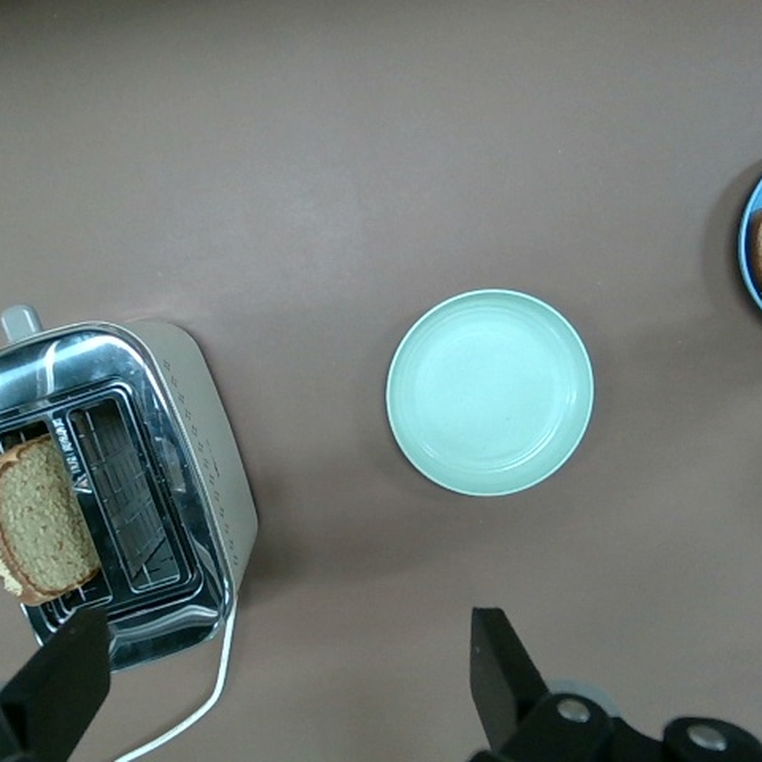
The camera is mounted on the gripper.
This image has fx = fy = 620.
How far is the toaster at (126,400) beyond where the jaws currently end, along the gripper axis (inches)? 10.4
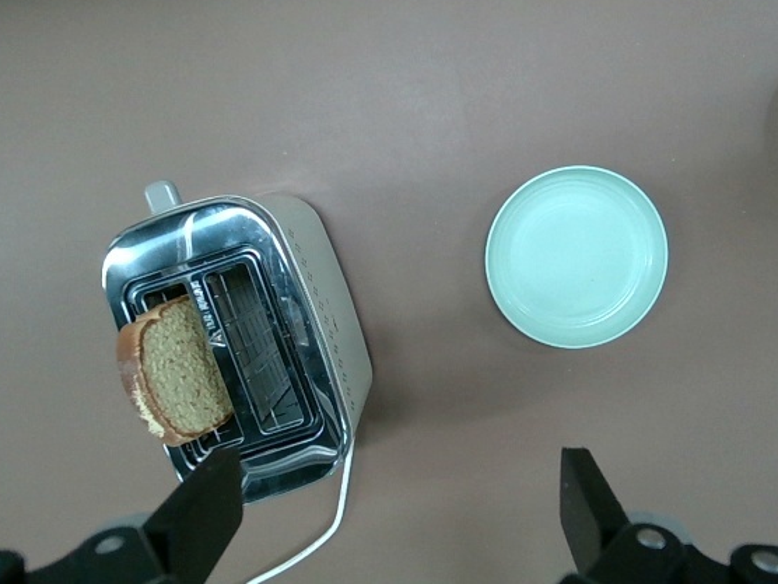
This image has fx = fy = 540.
How far is the slice at (172,380) beyond where the jaws currently end, along the gripper axis (inches)? 9.3
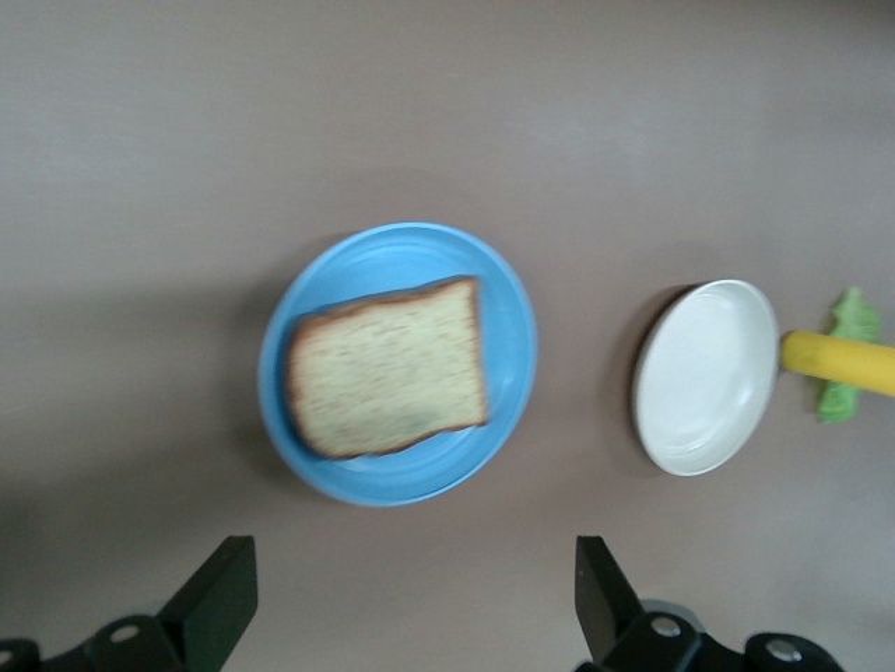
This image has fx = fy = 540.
How far is the slice beyond where the jaws currently end, along the gripper axis (inches)? 8.2
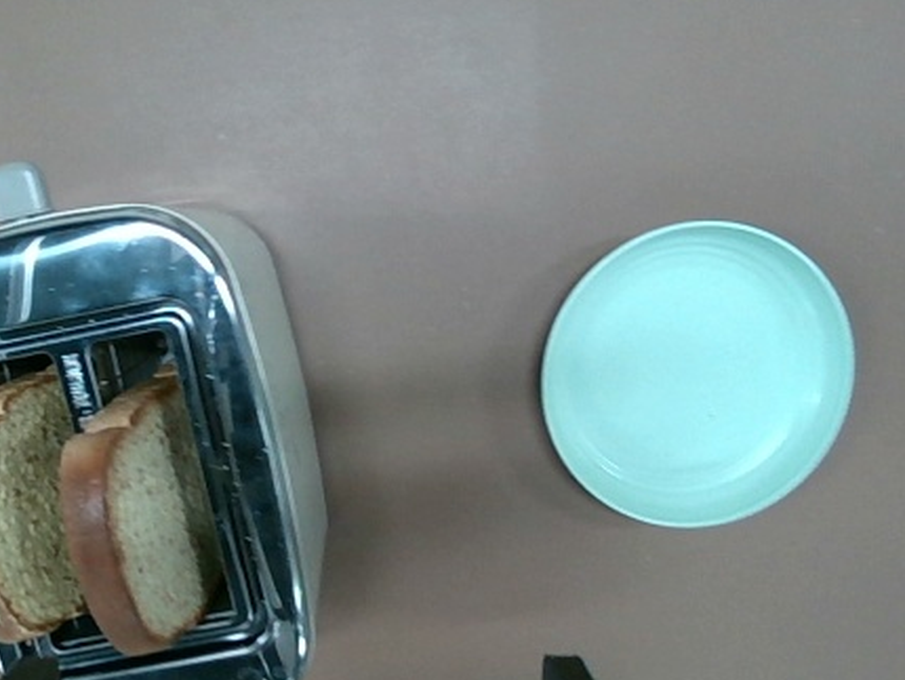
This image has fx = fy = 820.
How far is the pale green plate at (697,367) beyond where the jaws currently end, along the gripper axis (inches)? 14.7
